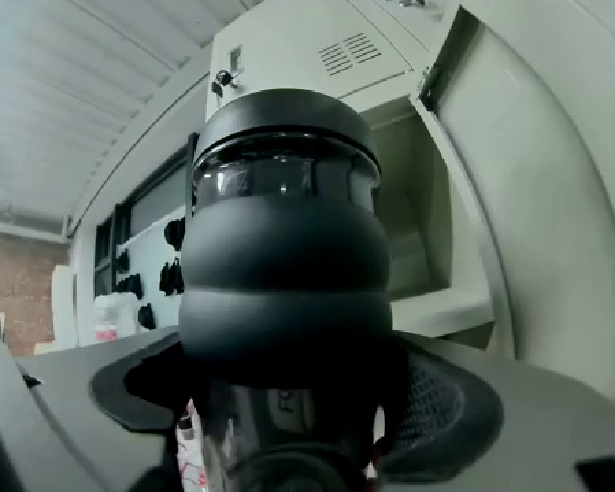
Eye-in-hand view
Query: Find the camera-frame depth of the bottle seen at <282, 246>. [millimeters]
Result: approximately 71 millimetres
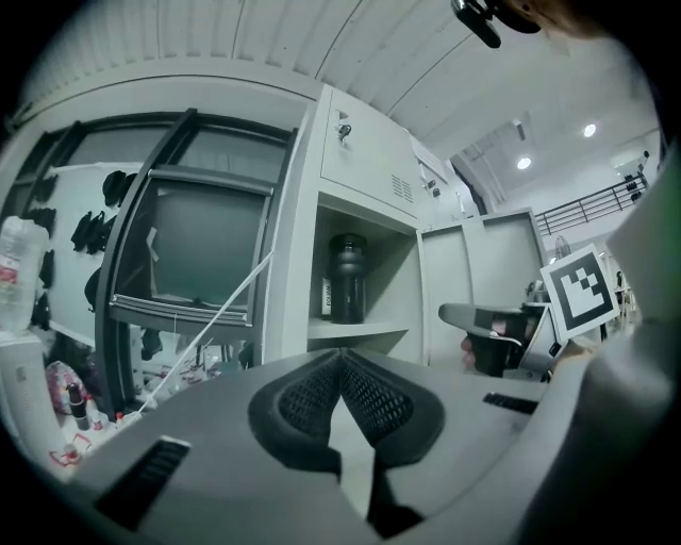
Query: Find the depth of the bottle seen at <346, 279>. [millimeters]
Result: approximately 319 millimetres
